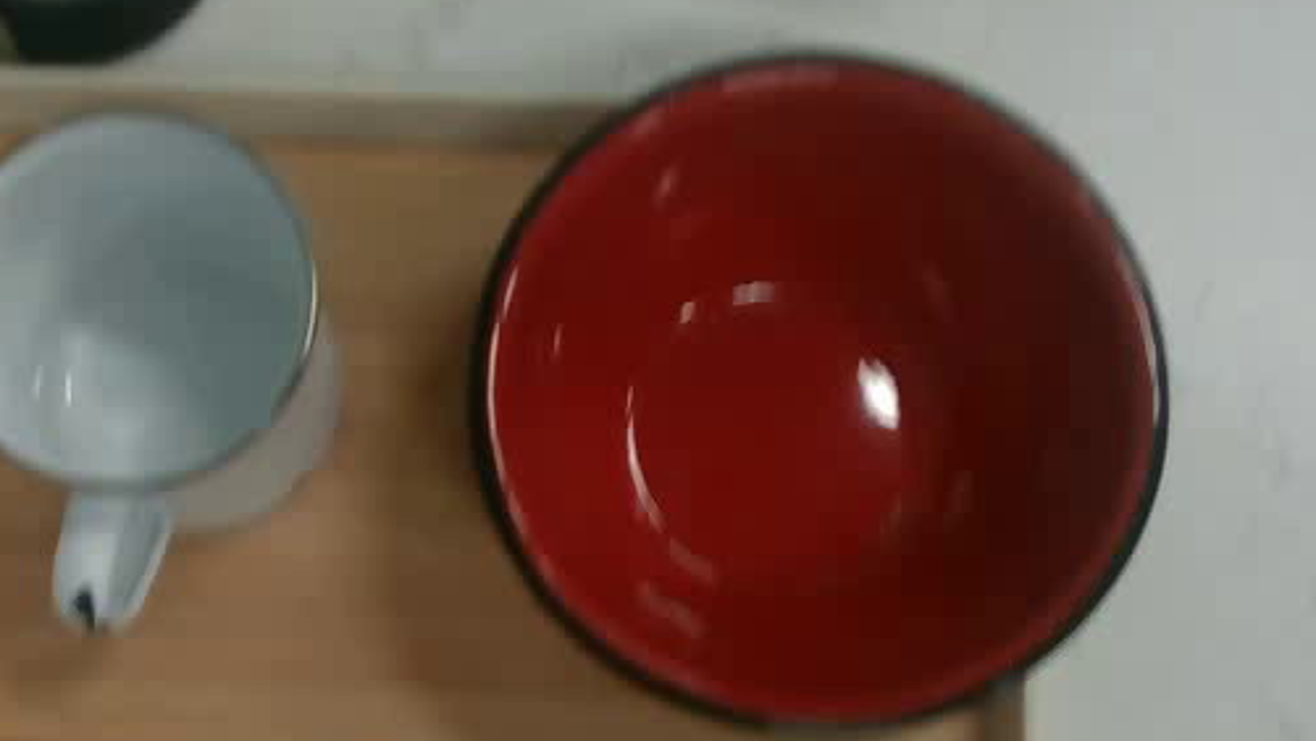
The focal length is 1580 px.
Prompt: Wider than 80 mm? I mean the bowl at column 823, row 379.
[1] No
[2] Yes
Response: 2

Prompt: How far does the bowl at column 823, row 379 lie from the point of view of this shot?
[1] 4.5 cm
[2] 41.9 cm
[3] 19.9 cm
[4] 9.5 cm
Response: 2

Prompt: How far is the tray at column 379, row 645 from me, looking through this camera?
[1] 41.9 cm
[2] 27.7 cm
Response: 1

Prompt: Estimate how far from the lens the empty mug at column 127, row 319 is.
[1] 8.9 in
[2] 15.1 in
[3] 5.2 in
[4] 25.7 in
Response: 2

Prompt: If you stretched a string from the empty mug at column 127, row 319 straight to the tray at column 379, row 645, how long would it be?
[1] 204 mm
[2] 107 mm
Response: 2

